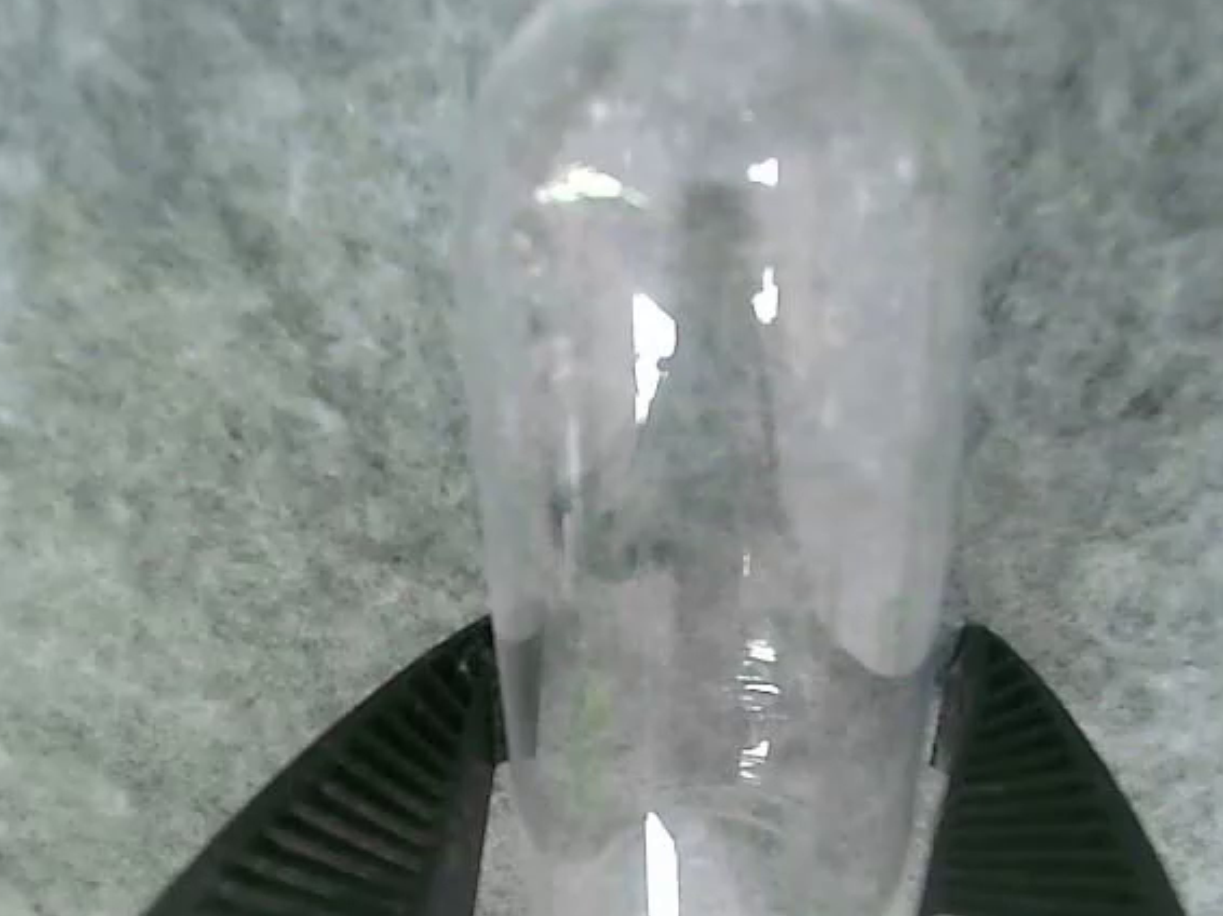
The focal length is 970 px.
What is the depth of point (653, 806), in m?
0.124
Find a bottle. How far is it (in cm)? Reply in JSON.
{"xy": [720, 212], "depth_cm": 9.5}
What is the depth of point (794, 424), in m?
0.104
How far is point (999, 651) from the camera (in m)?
0.118
